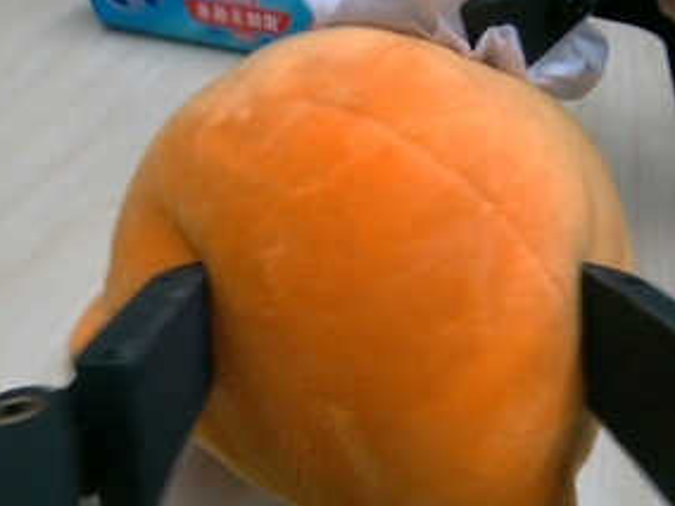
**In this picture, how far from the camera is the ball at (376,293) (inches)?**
Approx. 3 inches.

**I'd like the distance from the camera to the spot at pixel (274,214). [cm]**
Approx. 8 centimeters.

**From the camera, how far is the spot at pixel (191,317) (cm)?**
Approx. 8 centimeters.

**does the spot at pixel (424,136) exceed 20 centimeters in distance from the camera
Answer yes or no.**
No.

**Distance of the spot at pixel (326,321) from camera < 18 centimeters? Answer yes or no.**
Yes.

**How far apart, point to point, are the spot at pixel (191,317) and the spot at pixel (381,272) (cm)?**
Approx. 3 centimeters.

